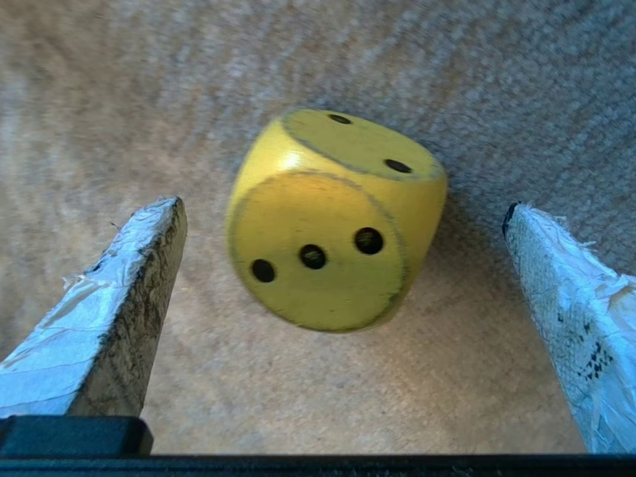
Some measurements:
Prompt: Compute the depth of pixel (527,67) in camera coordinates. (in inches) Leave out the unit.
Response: 4.7

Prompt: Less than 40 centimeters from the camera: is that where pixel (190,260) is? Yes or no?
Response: Yes.

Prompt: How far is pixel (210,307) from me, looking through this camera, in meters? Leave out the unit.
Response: 0.191

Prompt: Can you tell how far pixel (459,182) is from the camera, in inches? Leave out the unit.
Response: 5.4

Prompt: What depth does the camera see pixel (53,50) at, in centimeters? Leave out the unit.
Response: 15.8

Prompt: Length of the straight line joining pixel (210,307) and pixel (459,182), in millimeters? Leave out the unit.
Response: 119

